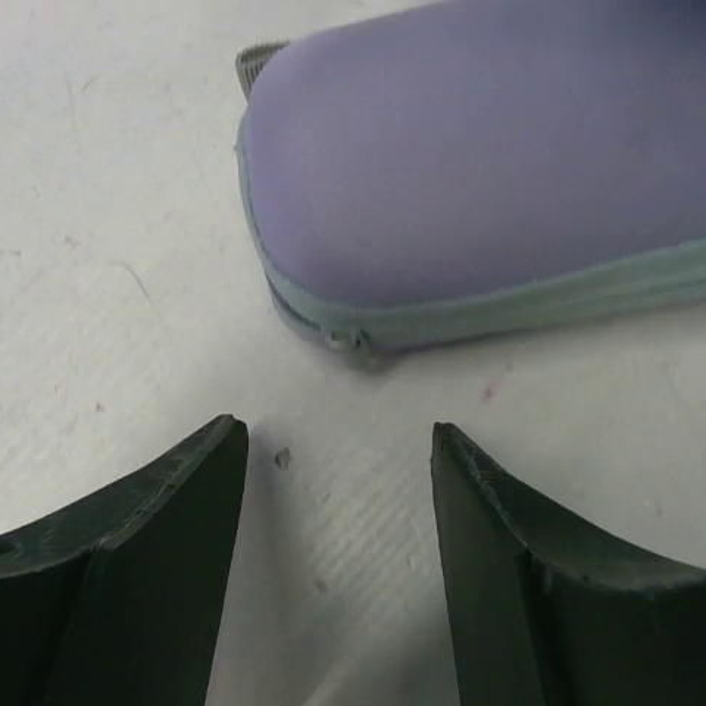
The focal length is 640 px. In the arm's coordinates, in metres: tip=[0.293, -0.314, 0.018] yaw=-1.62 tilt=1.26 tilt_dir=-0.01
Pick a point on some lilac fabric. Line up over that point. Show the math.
Lilac fabric: pixel (505, 143)
Where the gripper would land: (339, 442)
Offset right in the image ~ 0.038 m
Offset up in the image ~ 0.044 m
Image right, in the arm's axes = (cos(yaw), sin(yaw)) = (cos(-1.62), sin(-1.62)) = (-0.049, -0.999)
Image up, in the arm's axes = (-sin(yaw), cos(yaw)) = (0.999, -0.049)
Move = offset right * image right + offset up * image up = 0.038 * (-0.049, -0.999) + 0.044 * (0.999, -0.049) = (0.042, -0.040) m
Target = tip + move = (0.293, -0.314) + (0.042, -0.040) = (0.335, -0.354) m
Distance to move = sqrt(0.042**2 + (-0.040)**2) = 0.058 m
Lined up to begin with (within 0.02 m)? 0.058 >= 0.02, so no
